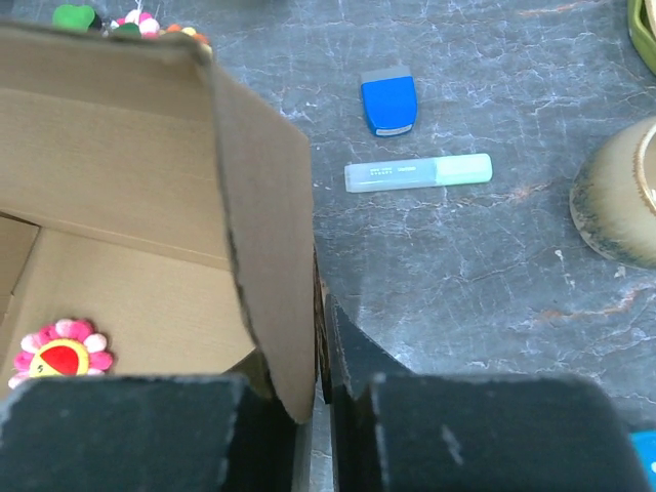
I need to know whether the flower toy located at (65, 349) is less than 0.17 m from the hand's fingertips. Answer yes or no.

No.

Please report the left/right offset of the paper box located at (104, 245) from the gripper. [meters] Round it.

Left 0.18 m.

Would the gripper still be short of the paper box after advancing 0.26 m in the direction it points? Answer yes or no.

No.

